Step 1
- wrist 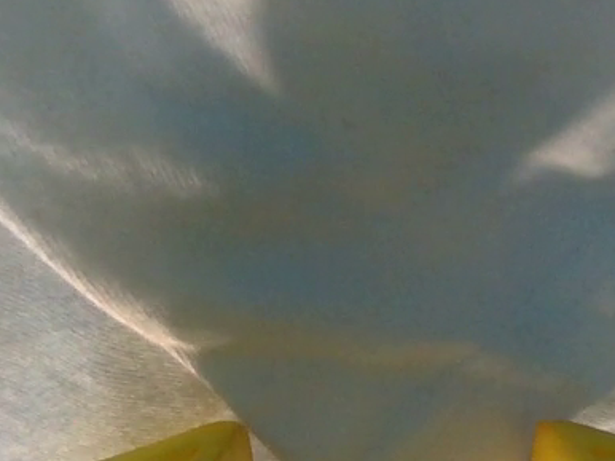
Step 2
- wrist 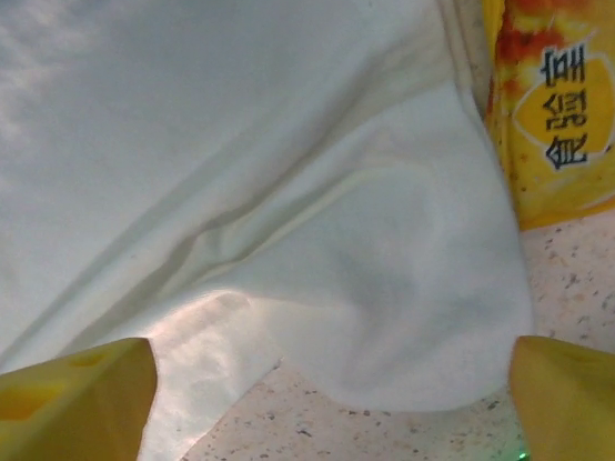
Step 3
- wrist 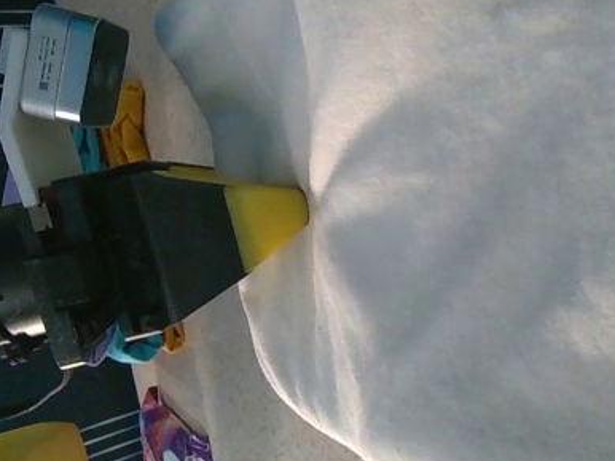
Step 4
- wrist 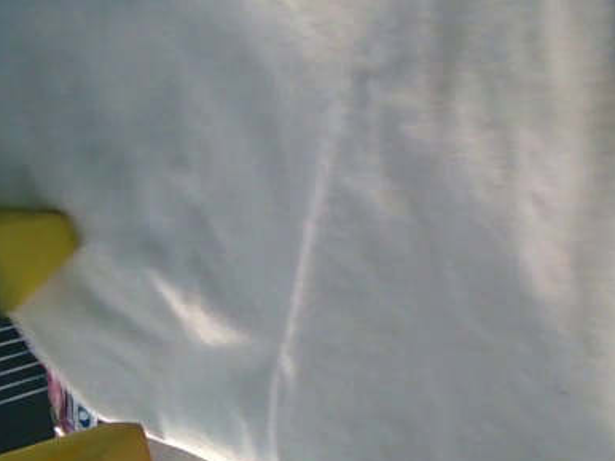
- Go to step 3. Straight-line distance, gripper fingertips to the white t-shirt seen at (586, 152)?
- 9.6 centimeters
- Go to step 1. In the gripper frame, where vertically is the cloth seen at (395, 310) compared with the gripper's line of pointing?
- up 1.9 centimeters
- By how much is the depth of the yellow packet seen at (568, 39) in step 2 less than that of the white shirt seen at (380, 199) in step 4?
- 6.4 centimeters
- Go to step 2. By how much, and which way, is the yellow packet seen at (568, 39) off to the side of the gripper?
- right 5.9 centimeters
